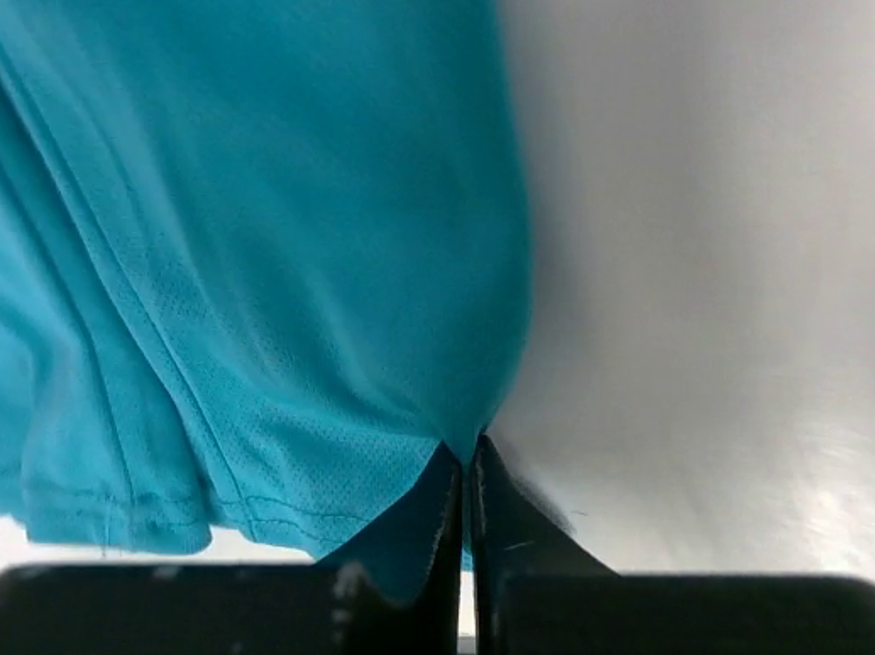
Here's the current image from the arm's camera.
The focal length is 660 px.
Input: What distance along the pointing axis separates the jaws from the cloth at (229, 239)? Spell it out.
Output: three centimetres
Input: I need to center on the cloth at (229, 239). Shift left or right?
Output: left
